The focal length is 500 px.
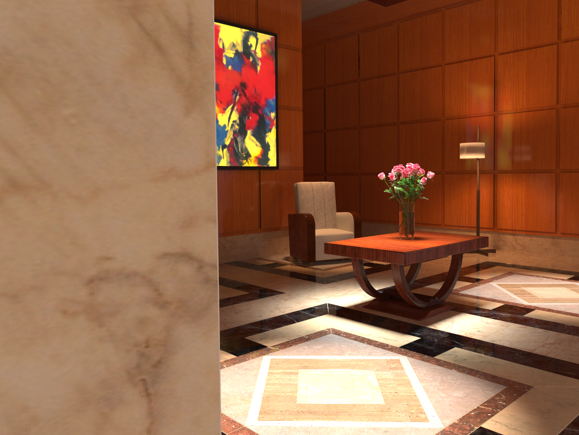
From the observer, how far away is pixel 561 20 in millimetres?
6207

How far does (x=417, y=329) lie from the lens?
3.36 metres

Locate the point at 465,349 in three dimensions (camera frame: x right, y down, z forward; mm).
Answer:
(1044, 902, 2970)

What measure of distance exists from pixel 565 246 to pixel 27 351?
23.3 ft

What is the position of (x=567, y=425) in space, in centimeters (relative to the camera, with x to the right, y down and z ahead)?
(115, 94, 207)

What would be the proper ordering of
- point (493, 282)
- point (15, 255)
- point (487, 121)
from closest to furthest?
point (15, 255) → point (493, 282) → point (487, 121)

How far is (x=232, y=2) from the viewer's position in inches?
237

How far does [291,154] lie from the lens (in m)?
6.74

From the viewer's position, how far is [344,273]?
211 inches

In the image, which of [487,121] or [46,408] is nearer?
[46,408]

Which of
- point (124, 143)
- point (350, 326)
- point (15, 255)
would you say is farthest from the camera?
point (350, 326)

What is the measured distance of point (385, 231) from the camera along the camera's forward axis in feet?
27.4

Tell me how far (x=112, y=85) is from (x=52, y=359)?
0.13m

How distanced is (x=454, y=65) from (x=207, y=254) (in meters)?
7.66

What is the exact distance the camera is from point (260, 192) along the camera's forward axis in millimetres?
6434

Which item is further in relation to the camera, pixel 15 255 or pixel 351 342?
pixel 351 342

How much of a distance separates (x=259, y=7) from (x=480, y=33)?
3119mm

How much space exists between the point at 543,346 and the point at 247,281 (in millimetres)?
2778

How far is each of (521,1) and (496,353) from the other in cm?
536

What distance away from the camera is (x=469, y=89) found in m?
7.13

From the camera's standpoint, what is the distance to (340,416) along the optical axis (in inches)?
85.0

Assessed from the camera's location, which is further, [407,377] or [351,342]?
[351,342]

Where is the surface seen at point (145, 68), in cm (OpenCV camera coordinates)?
(-7, -7, 26)
